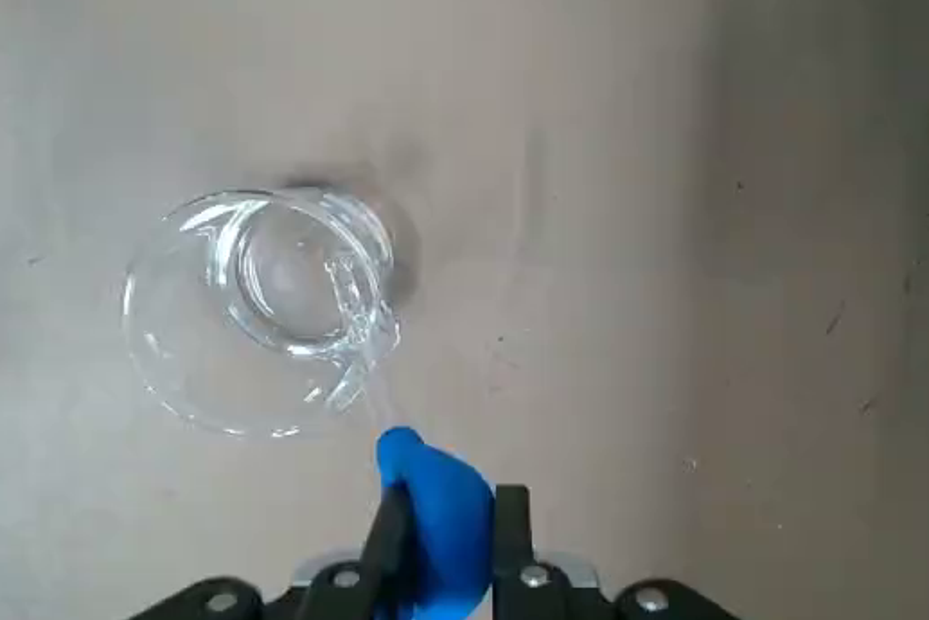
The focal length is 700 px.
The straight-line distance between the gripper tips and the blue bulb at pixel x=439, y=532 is 2 cm.
